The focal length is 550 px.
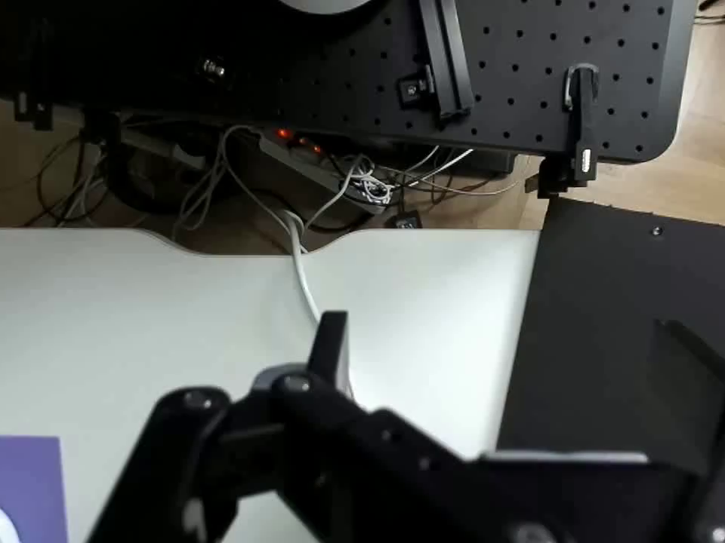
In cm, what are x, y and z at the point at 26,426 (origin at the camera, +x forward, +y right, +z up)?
(68.5, -39.8, -18.5)

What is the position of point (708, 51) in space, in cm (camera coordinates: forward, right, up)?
(143.3, 92.6, 59.1)

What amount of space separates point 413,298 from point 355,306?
6.6 centimetres

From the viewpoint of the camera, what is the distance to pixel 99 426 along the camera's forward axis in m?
0.673

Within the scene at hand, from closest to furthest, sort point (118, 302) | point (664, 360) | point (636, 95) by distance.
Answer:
point (664, 360) < point (636, 95) < point (118, 302)

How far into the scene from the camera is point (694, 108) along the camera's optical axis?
1.451 meters

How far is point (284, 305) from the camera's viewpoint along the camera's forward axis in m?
0.630

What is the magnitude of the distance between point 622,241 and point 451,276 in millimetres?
185

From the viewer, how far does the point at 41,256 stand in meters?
0.660

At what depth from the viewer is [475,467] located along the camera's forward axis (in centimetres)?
8.4

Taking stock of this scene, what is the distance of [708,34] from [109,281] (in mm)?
1577

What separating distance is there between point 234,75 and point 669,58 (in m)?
0.451

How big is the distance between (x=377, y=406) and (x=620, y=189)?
3.859 feet

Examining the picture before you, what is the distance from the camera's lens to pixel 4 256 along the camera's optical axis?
666 millimetres

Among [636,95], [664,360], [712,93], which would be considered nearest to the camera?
[664,360]

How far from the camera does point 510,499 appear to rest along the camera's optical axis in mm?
74

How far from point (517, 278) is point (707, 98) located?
1.236 m

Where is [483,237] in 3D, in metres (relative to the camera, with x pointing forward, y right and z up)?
(0.598, 0.133, 0.037)

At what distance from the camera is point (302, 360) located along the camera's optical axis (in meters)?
0.632

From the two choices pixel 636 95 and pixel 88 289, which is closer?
pixel 636 95

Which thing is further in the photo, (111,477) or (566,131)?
(111,477)

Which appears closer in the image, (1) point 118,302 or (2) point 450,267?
(2) point 450,267

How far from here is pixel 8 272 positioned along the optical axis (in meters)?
0.667
